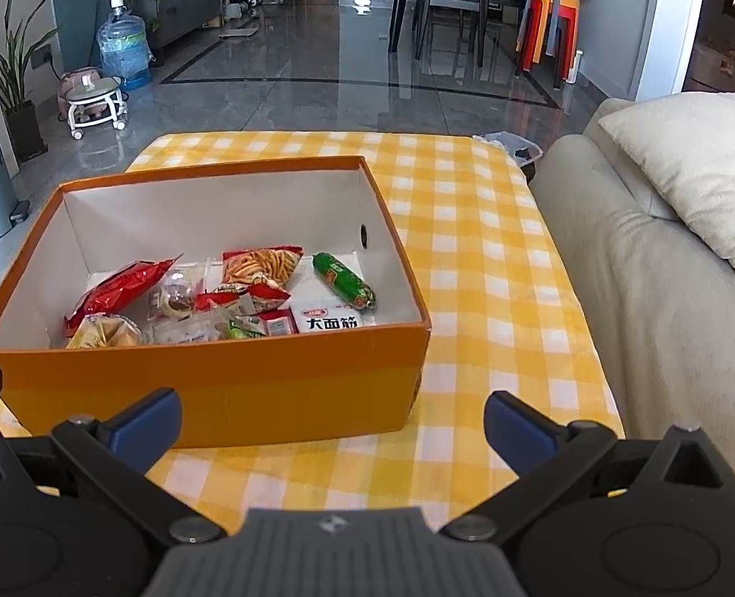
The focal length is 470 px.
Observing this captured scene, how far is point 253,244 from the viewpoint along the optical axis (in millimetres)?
453

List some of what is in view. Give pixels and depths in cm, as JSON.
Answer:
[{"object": "snack-filled box", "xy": [217, 386], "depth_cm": 26.6}]

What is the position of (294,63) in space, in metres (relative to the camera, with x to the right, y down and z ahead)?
(-0.393, -1.315, 2.382)

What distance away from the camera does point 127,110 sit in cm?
174.5

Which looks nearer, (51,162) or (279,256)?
(279,256)

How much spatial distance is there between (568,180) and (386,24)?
10.400 feet

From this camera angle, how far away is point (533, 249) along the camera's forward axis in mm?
521

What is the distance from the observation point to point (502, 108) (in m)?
2.047

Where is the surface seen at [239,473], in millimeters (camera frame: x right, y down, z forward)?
(-87, 123, 305)

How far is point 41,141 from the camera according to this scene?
148.9cm

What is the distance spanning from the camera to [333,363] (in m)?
0.271

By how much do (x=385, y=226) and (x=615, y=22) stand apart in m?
2.518

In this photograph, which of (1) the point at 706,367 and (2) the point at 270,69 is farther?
(2) the point at 270,69

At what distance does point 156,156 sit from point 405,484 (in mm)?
582

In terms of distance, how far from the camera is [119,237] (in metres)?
0.413

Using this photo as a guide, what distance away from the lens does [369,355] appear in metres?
0.273

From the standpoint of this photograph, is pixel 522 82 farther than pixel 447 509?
Yes

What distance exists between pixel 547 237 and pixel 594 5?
8.456ft
